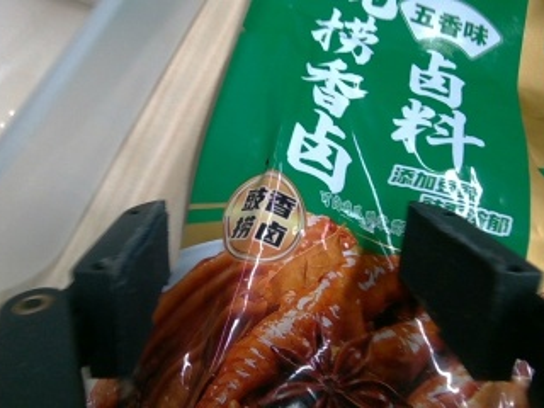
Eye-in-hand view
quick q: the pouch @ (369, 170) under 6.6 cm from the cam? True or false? False.
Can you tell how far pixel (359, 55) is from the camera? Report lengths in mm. 134 mm.
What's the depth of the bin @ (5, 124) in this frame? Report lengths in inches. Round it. 5 in.
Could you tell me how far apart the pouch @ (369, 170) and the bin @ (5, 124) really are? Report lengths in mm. 118 mm.
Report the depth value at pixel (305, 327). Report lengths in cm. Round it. 8 cm.
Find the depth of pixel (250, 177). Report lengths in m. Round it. 0.10 m.
